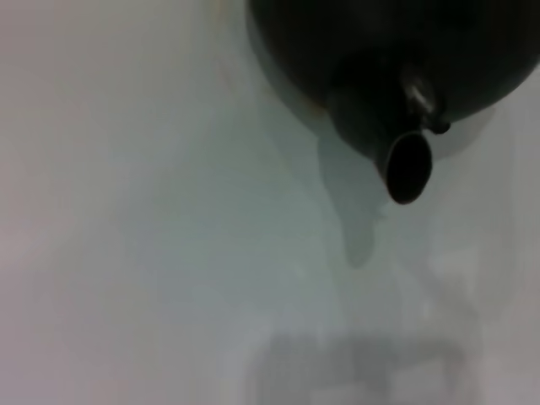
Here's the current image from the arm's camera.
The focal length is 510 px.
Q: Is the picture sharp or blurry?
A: Rather blurry
Q: Please report the distance between the lens and the teapot at (337, 43). (in millimeters)
A: Approx. 163 millimeters
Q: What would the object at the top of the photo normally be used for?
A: It looks like a teapot or kettle, used for holding and pouring hot drinks or water.
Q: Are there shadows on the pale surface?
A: Yes, several soft ones
